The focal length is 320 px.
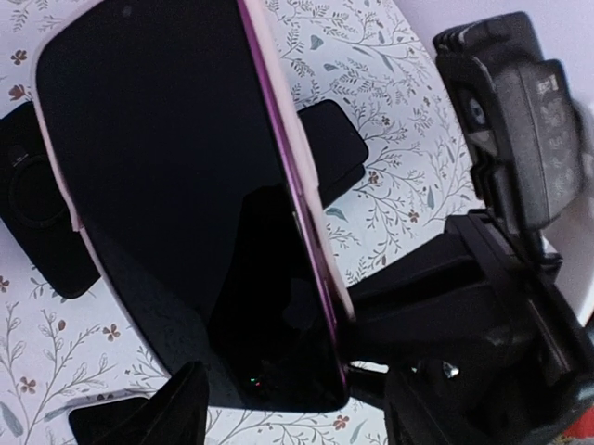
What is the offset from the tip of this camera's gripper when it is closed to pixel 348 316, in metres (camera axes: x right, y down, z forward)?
(0.017, -0.020, 0.004)

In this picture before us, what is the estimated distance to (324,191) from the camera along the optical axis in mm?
281

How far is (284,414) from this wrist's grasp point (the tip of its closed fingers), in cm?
19.3

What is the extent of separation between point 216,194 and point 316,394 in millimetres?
77

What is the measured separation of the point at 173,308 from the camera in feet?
0.296

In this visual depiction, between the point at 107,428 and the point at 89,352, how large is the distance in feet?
0.192

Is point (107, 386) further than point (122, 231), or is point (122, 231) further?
point (107, 386)

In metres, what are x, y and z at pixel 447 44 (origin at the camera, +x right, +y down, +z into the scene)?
(0.038, -0.044, 0.065)

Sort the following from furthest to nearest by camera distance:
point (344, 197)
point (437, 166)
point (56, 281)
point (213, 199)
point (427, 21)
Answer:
1. point (427, 21)
2. point (437, 166)
3. point (344, 197)
4. point (56, 281)
5. point (213, 199)

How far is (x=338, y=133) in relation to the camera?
11.89 inches

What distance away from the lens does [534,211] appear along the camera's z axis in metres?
0.064

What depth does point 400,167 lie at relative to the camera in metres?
0.378

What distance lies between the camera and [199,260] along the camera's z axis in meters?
0.081

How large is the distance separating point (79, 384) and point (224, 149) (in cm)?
22.0

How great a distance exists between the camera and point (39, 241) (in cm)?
16.9

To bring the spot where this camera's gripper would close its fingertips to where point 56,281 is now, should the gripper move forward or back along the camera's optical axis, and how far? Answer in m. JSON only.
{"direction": "forward", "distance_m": 0.077}

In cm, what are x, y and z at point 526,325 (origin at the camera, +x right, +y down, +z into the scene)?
(6.9, 3.2, 7.3)

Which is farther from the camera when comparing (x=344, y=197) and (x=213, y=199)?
(x=344, y=197)

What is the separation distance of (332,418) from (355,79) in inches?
15.35

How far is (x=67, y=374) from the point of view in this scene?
16.8 cm

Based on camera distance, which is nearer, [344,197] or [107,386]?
[107,386]

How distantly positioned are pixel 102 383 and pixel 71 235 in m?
0.109

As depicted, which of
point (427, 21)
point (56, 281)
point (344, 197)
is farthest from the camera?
point (427, 21)

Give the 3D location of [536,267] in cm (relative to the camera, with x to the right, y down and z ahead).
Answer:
(8.8, 1.8, 9.1)

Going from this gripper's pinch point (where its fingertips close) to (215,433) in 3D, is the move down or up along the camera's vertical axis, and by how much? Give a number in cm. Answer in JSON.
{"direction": "down", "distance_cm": 12.2}

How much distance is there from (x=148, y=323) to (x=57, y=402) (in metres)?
0.169

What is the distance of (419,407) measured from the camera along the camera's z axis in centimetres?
6.5
